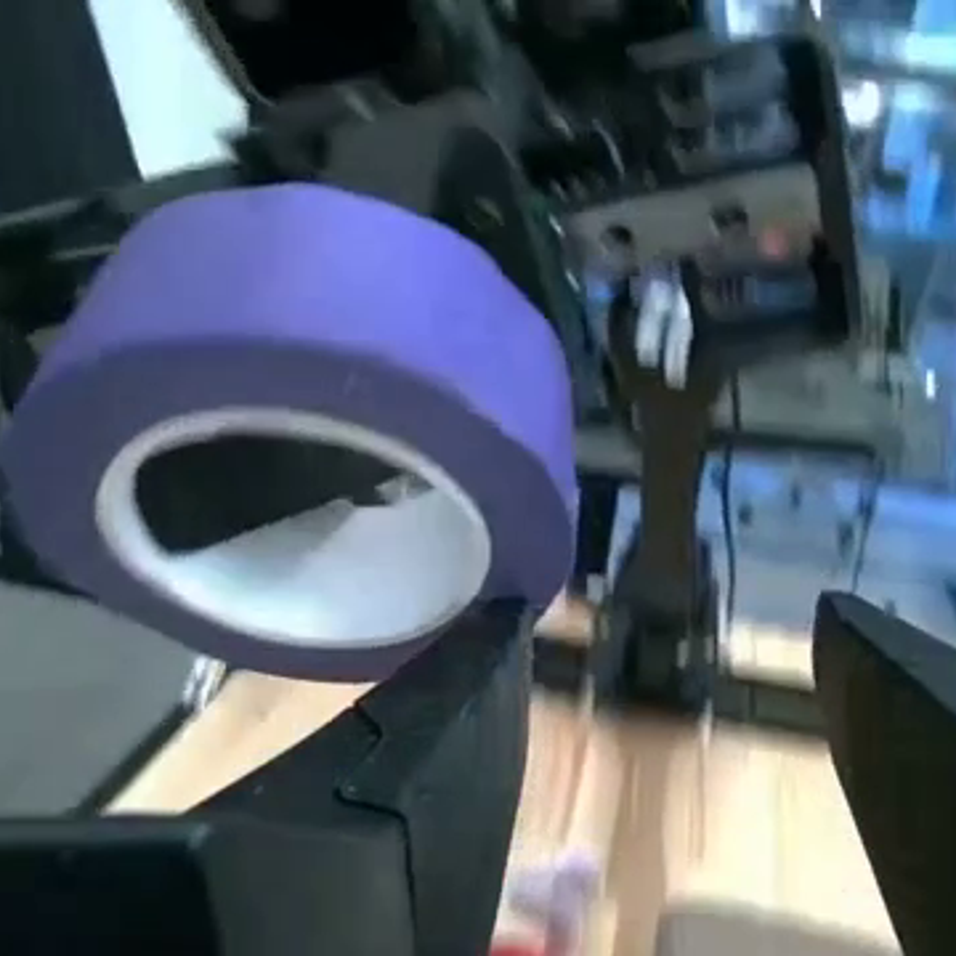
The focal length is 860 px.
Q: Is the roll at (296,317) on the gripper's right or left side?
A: Left, as far as I can tell.
